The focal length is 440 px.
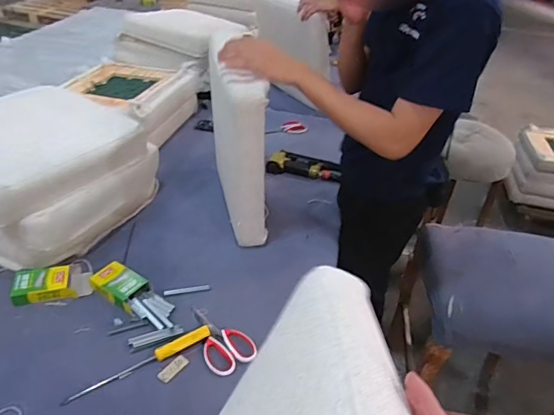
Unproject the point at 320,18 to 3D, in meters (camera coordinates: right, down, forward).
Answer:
(0.163, -0.705, 1.626)

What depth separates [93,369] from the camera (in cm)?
83.1

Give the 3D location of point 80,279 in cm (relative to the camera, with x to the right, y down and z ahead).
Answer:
(-44.8, 16.5, 100.1)

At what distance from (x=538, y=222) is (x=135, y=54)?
2.220 m

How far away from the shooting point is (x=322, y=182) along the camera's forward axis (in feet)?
4.674

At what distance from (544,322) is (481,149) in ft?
2.584

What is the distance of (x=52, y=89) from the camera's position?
4.258 feet

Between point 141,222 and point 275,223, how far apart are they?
0.368 m

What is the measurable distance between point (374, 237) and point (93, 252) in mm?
738

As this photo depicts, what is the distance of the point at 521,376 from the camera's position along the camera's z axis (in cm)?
185.5

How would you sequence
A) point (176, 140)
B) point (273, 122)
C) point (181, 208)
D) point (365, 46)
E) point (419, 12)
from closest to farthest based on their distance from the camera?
point (419, 12)
point (365, 46)
point (181, 208)
point (176, 140)
point (273, 122)

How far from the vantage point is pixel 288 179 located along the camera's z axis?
4.632 feet

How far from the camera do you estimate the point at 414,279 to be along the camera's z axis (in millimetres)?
1551

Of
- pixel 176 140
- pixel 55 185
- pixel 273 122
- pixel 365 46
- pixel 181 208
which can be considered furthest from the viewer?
pixel 273 122

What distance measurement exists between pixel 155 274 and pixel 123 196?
247 millimetres

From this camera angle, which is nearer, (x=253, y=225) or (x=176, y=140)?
(x=253, y=225)

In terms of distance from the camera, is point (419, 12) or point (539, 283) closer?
point (419, 12)

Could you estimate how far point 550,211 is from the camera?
2371mm

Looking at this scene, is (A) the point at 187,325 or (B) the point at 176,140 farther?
(B) the point at 176,140

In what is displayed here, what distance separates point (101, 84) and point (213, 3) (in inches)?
40.42

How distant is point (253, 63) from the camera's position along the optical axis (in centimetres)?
90.5

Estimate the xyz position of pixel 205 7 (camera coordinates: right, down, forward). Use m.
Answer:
(-0.384, -1.085, 2.370)

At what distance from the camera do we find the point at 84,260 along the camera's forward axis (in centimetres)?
106.0
